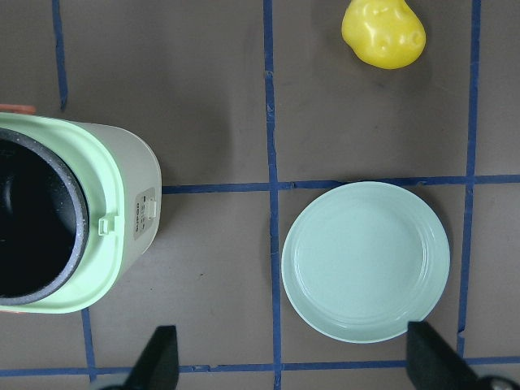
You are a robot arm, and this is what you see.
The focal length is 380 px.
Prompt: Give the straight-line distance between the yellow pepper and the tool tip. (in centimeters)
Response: 33.8

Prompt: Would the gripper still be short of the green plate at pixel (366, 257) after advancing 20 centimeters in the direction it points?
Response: Yes.

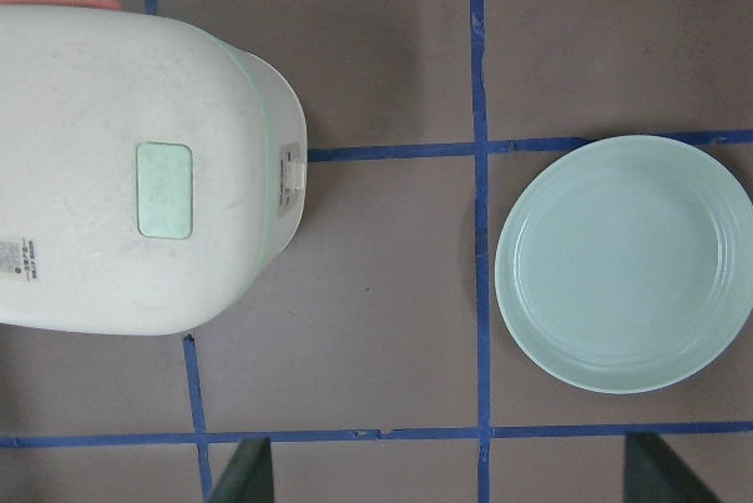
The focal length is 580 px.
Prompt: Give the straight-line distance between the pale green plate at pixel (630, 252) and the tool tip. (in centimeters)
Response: 33.8

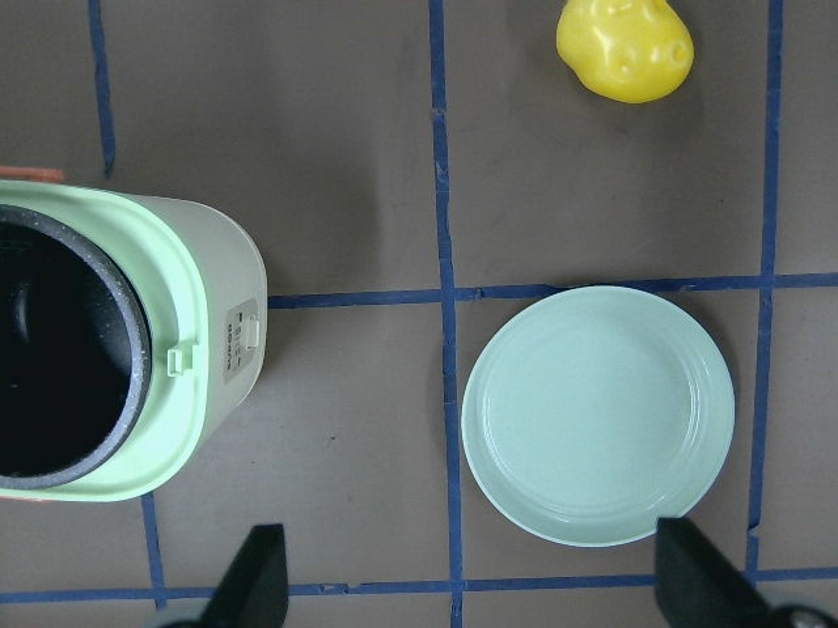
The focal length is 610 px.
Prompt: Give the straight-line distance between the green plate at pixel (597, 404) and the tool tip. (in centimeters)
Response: 32.6

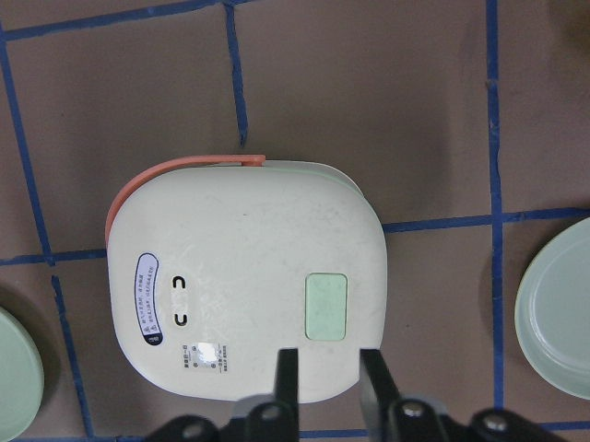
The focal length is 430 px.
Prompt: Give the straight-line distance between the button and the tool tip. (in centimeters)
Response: 10.4

